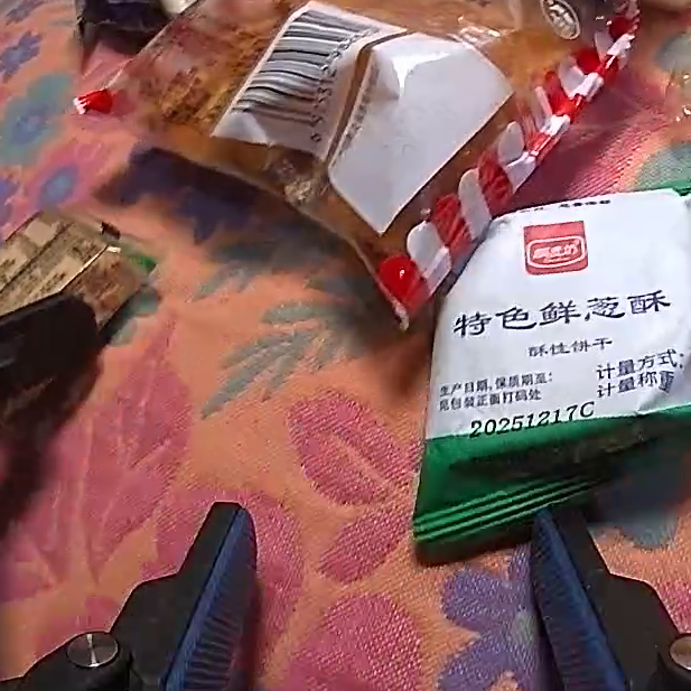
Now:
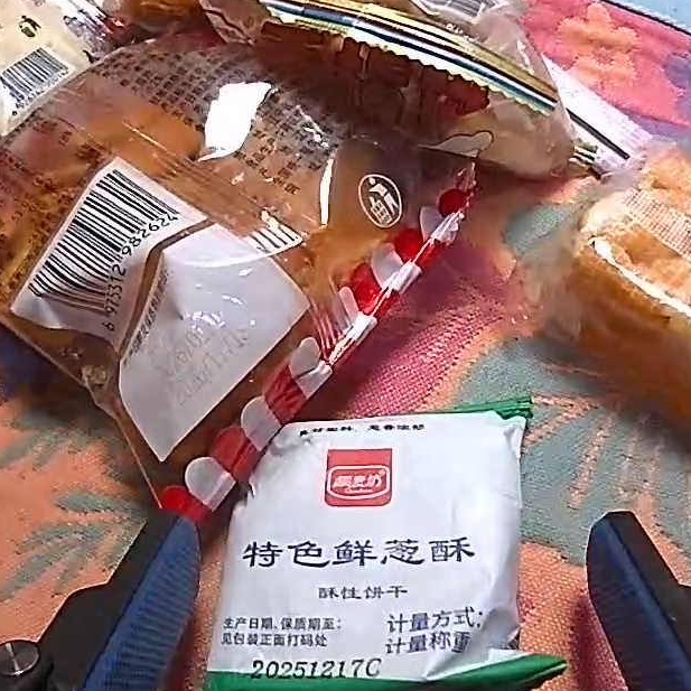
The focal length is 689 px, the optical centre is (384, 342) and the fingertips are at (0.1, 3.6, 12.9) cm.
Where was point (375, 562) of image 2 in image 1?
[579, 319]
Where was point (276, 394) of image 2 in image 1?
[486, 179]
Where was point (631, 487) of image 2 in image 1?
out of view
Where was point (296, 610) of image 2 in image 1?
[508, 370]
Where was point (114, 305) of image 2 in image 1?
[322, 111]
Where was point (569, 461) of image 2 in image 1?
out of view
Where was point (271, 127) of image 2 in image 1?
out of view
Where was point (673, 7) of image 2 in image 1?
out of view
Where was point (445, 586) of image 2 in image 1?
[646, 335]
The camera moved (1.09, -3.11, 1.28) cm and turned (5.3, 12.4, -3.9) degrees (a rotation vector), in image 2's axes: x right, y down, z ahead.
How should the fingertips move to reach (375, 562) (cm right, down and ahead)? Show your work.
Match in image 1: (579, 319)
Lens distortion: small
Without the rotation = (579, 319) rotated by (-5.3, -12.4, 3.9) degrees = (424, 391)
Parallax in y = 391 − 562 = -171 px
Pixels from centre = 391 − 342 = 49 px
Depth = (focal length × move down − pixels from centre × move ahead) / parallax = (689 × (-3.11) − 49 × 1.28) / (-171) = (-2142.79 − 62.72) / (-171) = -2205.51 / (-171) = 12.9 cm
Right of the camera ≈ -0.2 cm
Down from the camera ≈ 4.3 cm
Offset = (right, down, depth) − fingertips = (-0.2, 4.3, 12.9) − (0.1, 3.6, 12.9) = (-0.3, 0.7, 0.0) cm
Is that point where the fingertips would close? yes
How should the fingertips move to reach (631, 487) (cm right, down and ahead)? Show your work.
Match in image 1: out of view, so can't triangulate
Estimated depth ≈ 14.5 cm
Right of the camera ≈ 5.5 cm
Down from the camera ≈ 3.2 cm
Offset = (right, down, depth) − fingertips = (5.5, 3.2, 14.5) − (0.1, 3.6, 12.9) = (5.4, -0.4, 1.6) cm
Is that point where the fingertips would close? no
